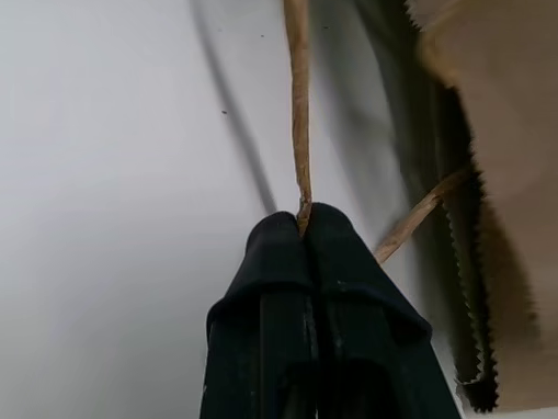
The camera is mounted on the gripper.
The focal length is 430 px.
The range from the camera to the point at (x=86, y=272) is 3.9 inches.
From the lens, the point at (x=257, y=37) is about 5.5 inches away.
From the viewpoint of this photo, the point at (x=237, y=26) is 5.4 inches away.
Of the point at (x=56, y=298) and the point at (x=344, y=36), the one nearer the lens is the point at (x=56, y=298).
